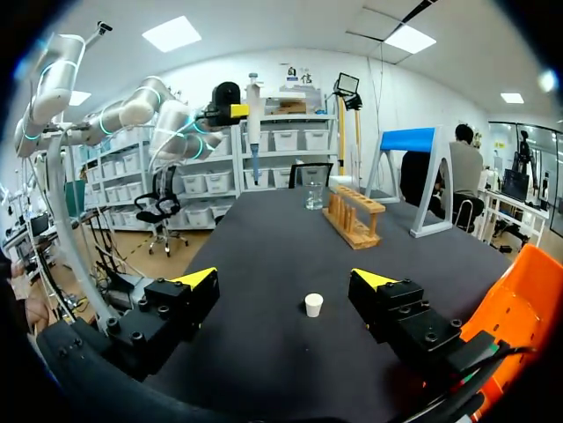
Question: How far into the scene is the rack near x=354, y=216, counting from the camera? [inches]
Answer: It's roughly 14.7 inches from the lens.

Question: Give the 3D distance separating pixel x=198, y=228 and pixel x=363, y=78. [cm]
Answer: Just about 327.8 centimeters.

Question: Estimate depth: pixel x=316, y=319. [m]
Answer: 0.194 meters from the camera.

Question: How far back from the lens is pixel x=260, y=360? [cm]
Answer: Around 14.0 centimeters.

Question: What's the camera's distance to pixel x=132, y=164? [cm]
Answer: Its depth is about 192.0 centimeters.

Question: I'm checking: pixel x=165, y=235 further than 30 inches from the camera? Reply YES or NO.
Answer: YES

